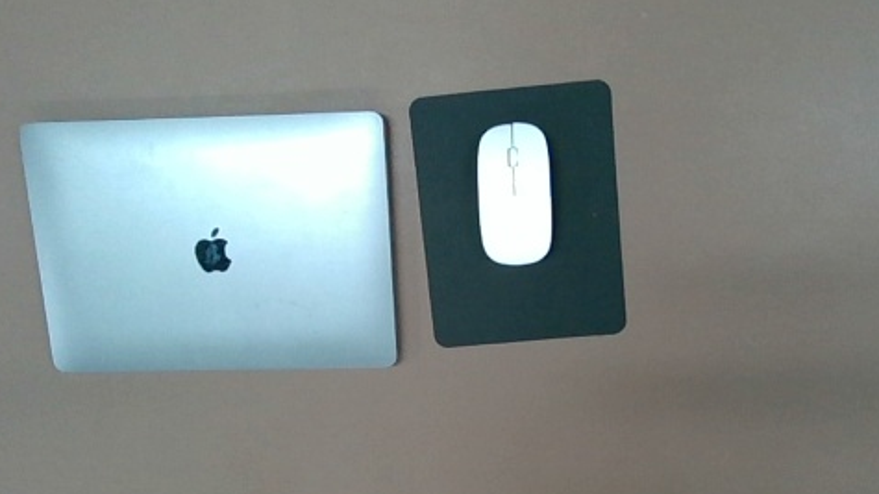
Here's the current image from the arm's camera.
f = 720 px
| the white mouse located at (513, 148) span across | 5.8 centimeters |
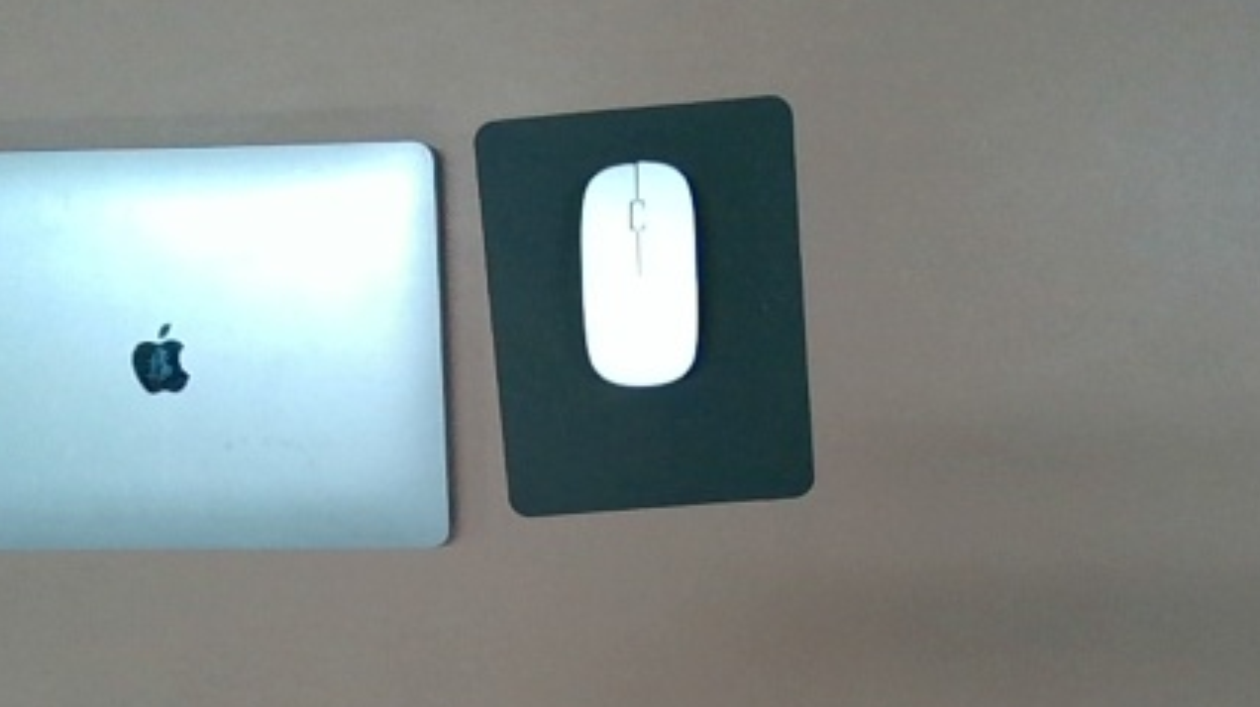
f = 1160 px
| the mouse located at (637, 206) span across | 5.7 centimeters |
